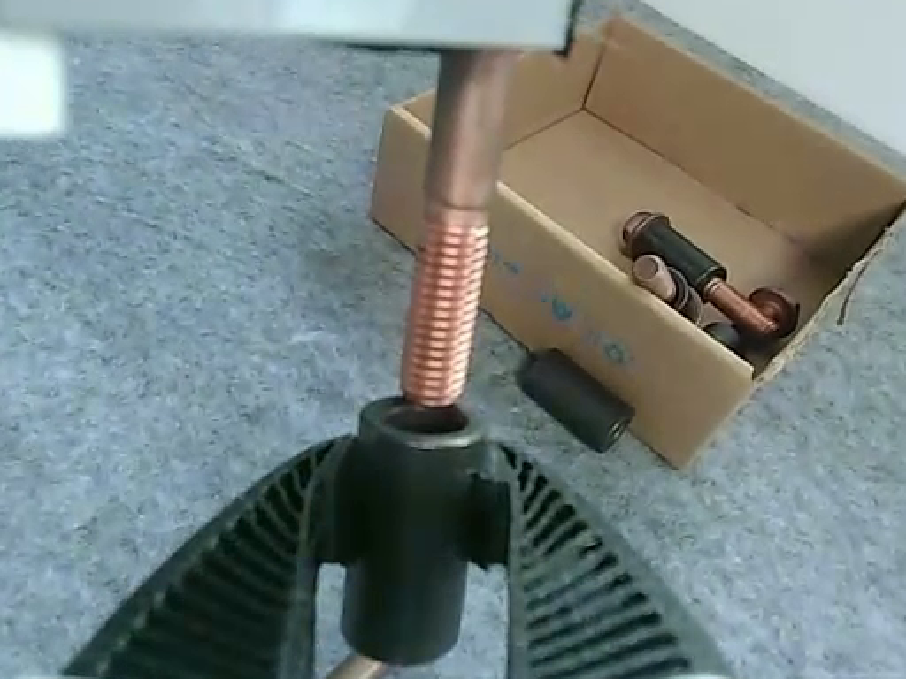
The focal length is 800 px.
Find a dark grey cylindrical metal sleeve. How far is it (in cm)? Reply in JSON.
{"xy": [551, 377], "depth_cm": 26.0}
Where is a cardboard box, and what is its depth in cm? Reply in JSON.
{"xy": [621, 129], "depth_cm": 38.8}
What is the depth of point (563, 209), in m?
0.342
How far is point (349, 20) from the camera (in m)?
0.067
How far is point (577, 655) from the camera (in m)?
0.081
